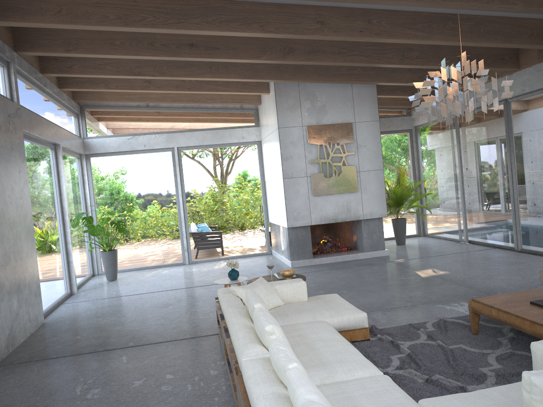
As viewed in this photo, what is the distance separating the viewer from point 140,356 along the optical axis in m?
4.73

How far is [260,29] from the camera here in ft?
19.2

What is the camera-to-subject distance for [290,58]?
7.13 meters

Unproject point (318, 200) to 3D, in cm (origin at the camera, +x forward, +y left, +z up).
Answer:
(909, -92, 6)

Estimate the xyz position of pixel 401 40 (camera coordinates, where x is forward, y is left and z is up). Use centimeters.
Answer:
(621, -172, 216)

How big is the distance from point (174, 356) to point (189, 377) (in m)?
0.60

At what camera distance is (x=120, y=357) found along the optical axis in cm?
474

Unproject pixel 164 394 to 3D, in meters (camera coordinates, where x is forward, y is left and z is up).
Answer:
(3.76, 0.86, -1.53)

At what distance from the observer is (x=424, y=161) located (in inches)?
448

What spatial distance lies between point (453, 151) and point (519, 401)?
8333 millimetres

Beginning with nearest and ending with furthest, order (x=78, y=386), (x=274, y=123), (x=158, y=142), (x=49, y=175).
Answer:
(x=78, y=386)
(x=49, y=175)
(x=274, y=123)
(x=158, y=142)

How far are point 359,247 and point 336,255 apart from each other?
68 centimetres

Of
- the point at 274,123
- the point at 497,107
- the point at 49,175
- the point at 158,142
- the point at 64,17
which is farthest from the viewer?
the point at 158,142

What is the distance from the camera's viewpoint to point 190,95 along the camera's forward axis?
33.4ft

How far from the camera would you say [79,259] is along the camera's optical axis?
30.9ft

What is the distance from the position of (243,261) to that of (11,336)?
18.2 ft

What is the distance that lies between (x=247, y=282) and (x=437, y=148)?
682 centimetres

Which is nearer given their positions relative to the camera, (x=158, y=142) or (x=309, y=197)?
(x=309, y=197)

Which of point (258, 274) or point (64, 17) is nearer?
point (64, 17)

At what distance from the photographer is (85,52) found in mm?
6611

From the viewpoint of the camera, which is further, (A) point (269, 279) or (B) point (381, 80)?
(B) point (381, 80)

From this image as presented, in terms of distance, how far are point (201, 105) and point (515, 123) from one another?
21.2ft

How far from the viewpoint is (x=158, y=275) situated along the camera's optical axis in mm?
9597
